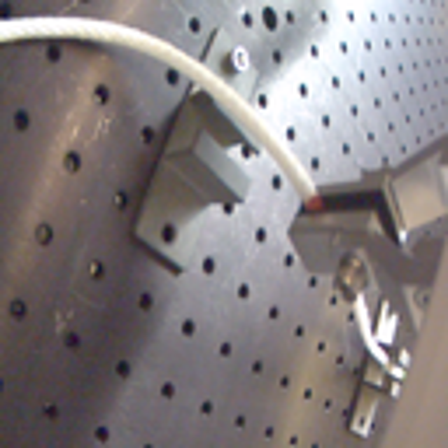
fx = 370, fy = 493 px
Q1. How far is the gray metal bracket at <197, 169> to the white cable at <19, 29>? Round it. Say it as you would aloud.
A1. eight centimetres

